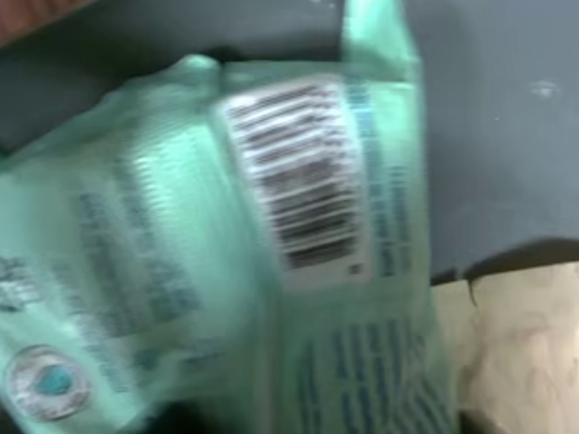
Check if the point at (x=343, y=378) is closer to camera than the point at (x=476, y=258).
Answer:
Yes
How distant is the point at (x=380, y=398) from the point at (x=476, y=258)? No need to be exact. Tell me briefly.
Answer:
4 centimetres or so.
What's the range from the camera to the point at (x=394, y=17)? No need to be exact. Tell me briefly.
Answer:
The point at (x=394, y=17) sits about 9 centimetres away.
